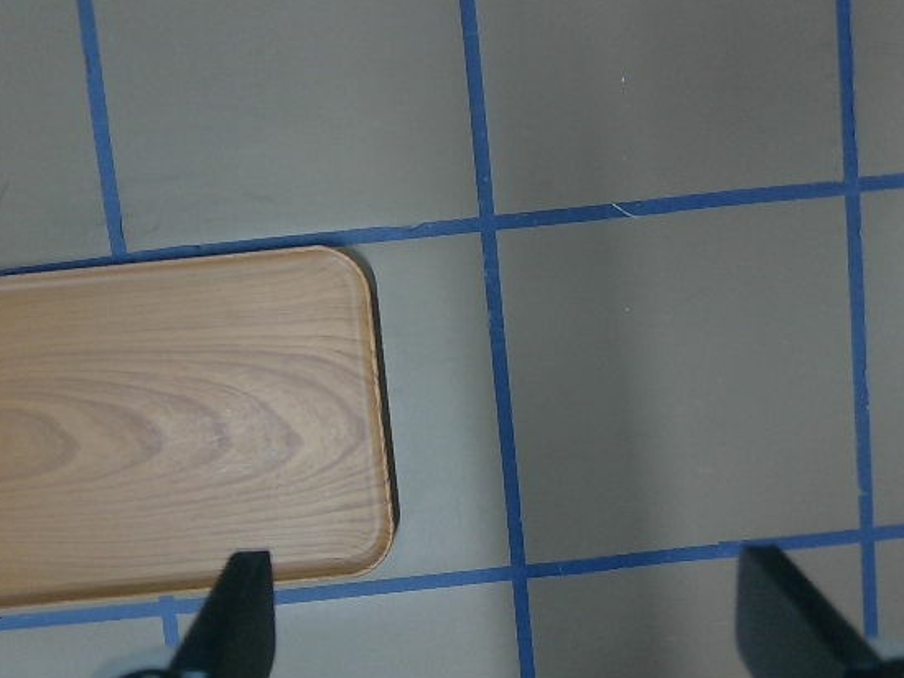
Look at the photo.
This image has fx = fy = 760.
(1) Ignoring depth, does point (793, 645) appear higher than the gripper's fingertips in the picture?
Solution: No.
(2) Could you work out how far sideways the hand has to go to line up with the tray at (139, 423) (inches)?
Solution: Approximately 8.6 in to the left.
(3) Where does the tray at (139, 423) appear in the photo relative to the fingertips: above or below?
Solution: The tray at (139, 423) appears above the fingertips in the photo.
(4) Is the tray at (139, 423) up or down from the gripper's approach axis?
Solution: Shift down.
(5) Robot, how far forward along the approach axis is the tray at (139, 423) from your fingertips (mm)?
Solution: The tray at (139, 423) is 346 mm ahead.
